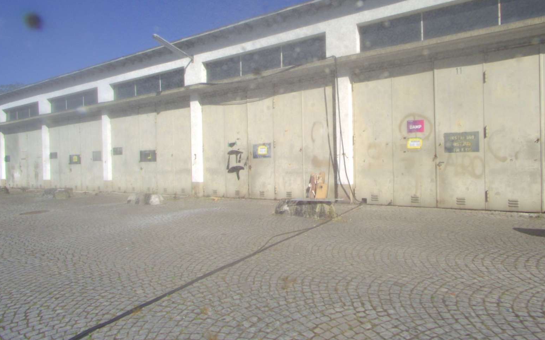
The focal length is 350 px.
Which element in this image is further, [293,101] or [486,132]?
[293,101]

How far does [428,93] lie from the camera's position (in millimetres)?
8333

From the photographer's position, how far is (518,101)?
726 cm

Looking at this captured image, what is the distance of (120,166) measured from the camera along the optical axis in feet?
53.5

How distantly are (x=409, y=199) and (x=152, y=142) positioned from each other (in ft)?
34.9

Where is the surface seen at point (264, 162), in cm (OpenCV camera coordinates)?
(-26, -26, 1147)

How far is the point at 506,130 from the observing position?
293 inches

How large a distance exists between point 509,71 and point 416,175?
3029 mm

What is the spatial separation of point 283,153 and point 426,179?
4.40 m

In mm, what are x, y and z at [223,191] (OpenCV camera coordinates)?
(-1719, 716, 12579)

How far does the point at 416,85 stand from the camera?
28.0ft

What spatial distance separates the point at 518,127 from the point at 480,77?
1373mm

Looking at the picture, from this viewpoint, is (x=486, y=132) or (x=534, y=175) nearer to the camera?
(x=534, y=175)

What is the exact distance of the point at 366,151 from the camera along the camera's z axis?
30.9 ft

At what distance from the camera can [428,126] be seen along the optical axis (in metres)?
8.39

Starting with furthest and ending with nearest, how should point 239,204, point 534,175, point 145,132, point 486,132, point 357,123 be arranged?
point 145,132 → point 239,204 → point 357,123 → point 486,132 → point 534,175

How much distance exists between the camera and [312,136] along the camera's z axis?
10361 millimetres

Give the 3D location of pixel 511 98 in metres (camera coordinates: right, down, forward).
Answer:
(5.31, -1.53, 7.33)

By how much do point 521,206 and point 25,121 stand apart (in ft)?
81.5

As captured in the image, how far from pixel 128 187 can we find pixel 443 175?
43.3 ft

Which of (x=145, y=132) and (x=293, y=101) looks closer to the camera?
(x=293, y=101)

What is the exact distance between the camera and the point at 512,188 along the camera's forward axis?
292 inches

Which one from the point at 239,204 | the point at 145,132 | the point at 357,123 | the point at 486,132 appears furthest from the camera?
the point at 145,132
